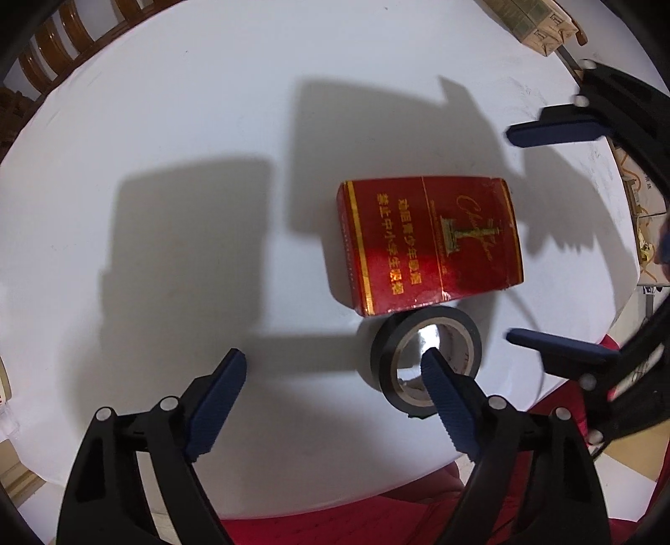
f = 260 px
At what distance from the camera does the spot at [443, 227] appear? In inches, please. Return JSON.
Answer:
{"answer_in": 4.0}
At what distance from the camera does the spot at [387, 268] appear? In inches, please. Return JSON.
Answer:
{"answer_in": 3.9}
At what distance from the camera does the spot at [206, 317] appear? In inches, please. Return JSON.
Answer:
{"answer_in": 4.6}
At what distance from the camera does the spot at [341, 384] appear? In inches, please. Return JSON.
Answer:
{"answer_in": 4.9}
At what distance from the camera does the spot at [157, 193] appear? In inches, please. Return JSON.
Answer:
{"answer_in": 4.4}
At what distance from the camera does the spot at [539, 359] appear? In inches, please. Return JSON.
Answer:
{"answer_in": 5.4}
